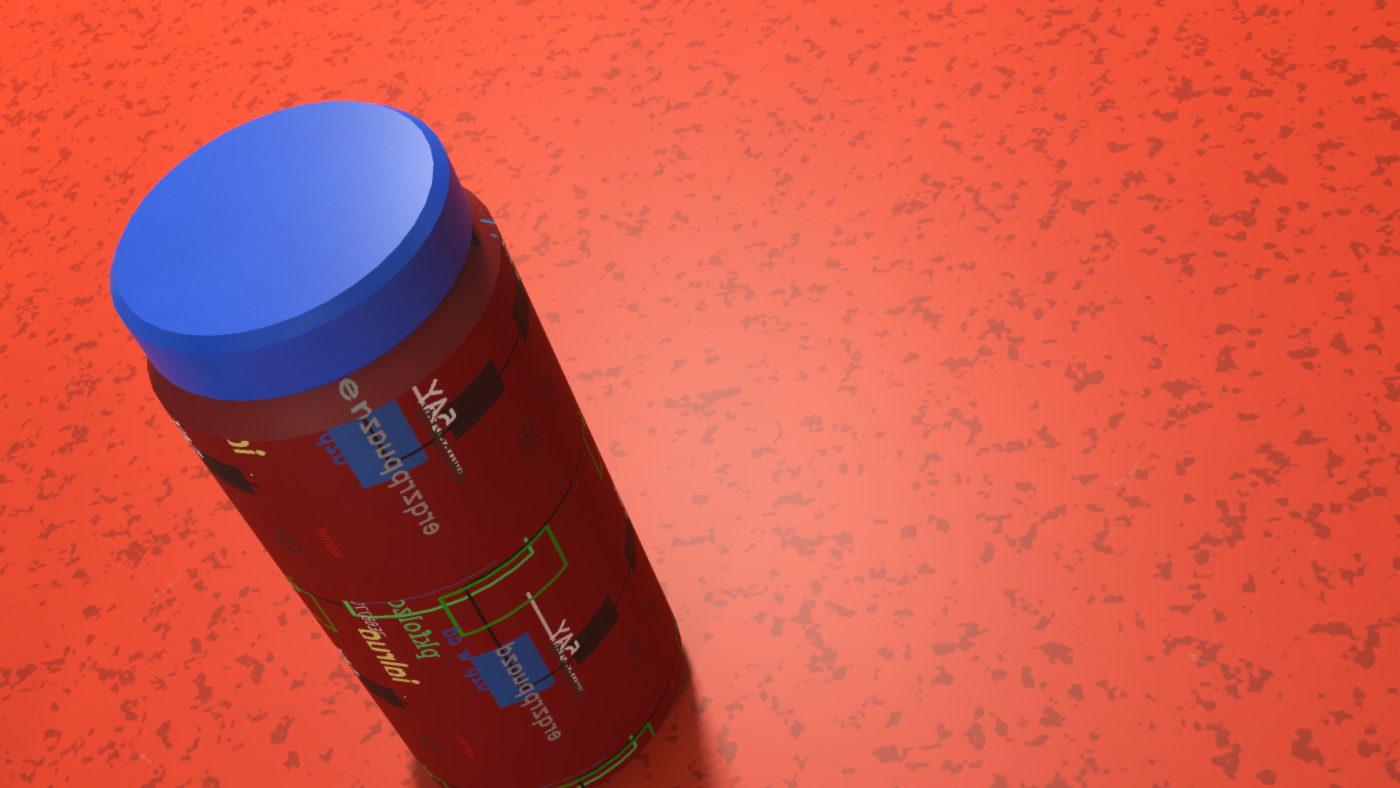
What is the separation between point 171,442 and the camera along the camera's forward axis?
476mm

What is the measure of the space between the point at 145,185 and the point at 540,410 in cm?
30.4

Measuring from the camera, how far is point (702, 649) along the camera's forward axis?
0.387 m

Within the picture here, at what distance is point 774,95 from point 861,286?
0.288 ft

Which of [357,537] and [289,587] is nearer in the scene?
[357,537]

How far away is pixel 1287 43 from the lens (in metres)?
0.470

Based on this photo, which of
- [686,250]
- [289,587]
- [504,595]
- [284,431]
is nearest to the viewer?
[284,431]

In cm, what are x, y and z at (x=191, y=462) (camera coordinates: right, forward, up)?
(-13.7, 46.8, -1.8)

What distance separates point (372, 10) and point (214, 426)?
34.5cm

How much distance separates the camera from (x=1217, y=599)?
363 millimetres

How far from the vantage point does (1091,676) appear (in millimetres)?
358

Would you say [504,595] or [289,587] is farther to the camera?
[289,587]

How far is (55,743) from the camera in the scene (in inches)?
16.34

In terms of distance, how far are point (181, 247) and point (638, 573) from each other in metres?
0.116

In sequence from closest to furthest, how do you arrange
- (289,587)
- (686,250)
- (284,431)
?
(284,431)
(289,587)
(686,250)

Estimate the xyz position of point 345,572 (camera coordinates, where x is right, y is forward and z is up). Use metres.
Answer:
(-0.062, 0.304, -0.031)

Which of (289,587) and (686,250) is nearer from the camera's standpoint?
(289,587)

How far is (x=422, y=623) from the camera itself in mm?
314

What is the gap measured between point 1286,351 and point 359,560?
222 millimetres

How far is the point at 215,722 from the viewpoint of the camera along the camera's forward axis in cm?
40.7

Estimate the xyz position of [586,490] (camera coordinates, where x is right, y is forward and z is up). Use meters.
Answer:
(-0.021, 0.326, -0.018)

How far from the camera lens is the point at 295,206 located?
283mm
